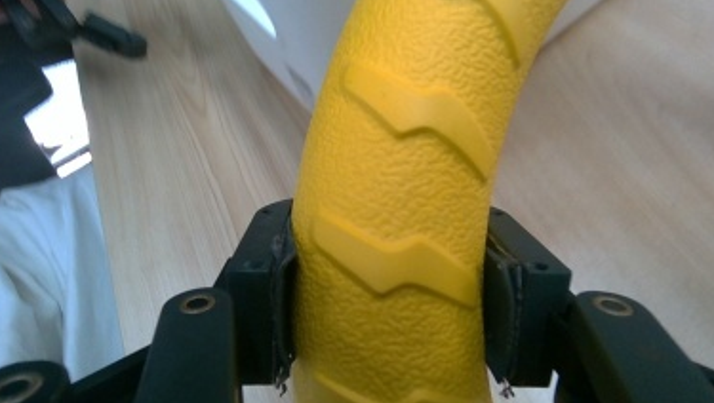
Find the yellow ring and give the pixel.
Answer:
[398,217]

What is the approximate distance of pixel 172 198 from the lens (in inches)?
11.03

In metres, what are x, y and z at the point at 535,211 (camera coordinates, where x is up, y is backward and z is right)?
(-0.006, -0.220, 0.094)

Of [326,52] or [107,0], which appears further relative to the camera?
[107,0]

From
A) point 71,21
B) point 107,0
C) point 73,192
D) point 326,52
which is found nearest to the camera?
point 326,52

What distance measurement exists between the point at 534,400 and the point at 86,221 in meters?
0.374

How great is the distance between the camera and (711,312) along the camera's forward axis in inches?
7.19

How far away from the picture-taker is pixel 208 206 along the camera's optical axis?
0.887 feet

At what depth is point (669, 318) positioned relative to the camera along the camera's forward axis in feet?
0.607

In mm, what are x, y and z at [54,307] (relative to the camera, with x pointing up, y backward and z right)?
(-87, -328, -248)

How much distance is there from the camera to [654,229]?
0.203m

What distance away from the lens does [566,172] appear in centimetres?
22.5

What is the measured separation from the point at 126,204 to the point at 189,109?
86 mm

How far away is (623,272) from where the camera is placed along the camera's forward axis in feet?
0.647

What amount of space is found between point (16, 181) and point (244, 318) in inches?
22.40

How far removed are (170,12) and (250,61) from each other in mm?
128

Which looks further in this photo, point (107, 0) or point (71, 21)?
point (107, 0)

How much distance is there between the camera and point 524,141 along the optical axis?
23.9 centimetres
